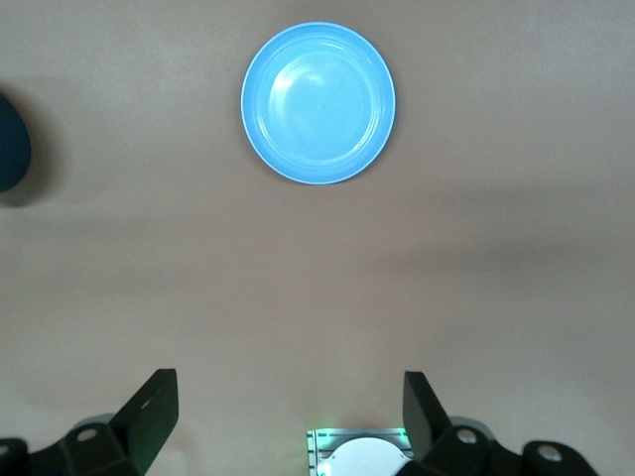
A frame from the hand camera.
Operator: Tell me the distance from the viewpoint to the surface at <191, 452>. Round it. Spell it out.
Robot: Seventy-one centimetres.
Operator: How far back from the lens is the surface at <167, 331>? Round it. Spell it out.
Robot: Sixty-three centimetres.
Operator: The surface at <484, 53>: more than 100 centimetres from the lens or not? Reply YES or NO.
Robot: NO.
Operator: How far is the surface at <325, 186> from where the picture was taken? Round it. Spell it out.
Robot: Fifty-five centimetres.
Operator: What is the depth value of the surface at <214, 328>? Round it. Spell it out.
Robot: Sixty-three centimetres.
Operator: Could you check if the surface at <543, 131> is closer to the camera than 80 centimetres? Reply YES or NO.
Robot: YES.
